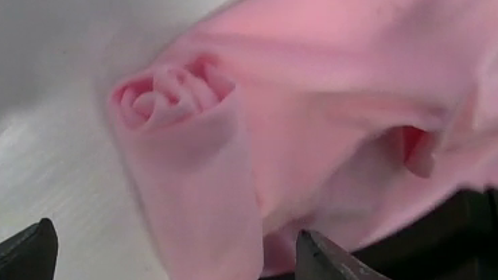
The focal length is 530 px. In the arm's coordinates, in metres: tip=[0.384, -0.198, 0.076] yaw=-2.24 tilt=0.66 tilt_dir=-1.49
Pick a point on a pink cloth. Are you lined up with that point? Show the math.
Pink cloth: pixel (354, 92)
Spot straight below the gripper: (98, 157)
Gap right in the picture ≈ 0.117 m
Gap up in the picture ≈ 0.012 m
Picture right, in the arm's axes = (cos(yaw), sin(yaw)) = (cos(-2.24), sin(-2.24)) = (-0.620, -0.784)
Picture up, in the arm's axes = (-sin(yaw), cos(yaw)) = (0.784, -0.620)
Move = gap right · picture right + gap up · picture up = 0.117 · (-0.620, -0.784) + 0.012 · (0.784, -0.620) = (-0.063, -0.099) m
Goal = tip + move = (0.384, -0.198) + (-0.063, -0.099) = (0.321, -0.297) m
Distance to move = √((-0.063)² + (-0.099)²) = 0.117 m
Lined up (within 0.02 m)? 0.117 ≥ 0.02, so no
